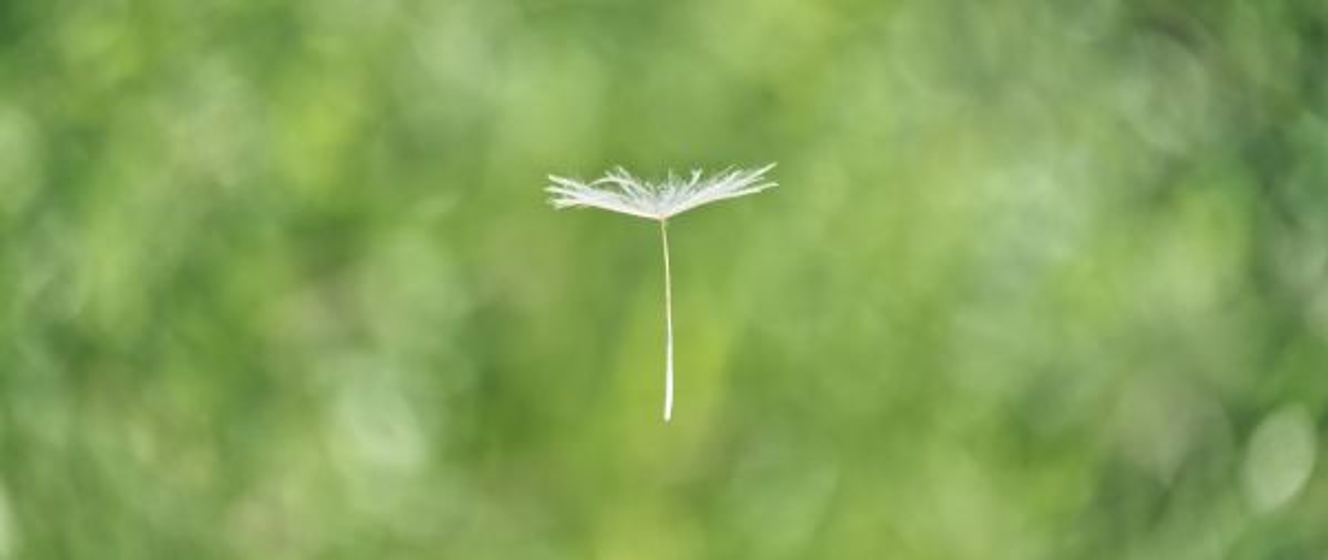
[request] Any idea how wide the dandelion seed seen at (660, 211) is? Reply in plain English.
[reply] Just about 1.3 cm.
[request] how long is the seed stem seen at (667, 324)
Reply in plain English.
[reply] Roughly 1.2 cm at its longest.
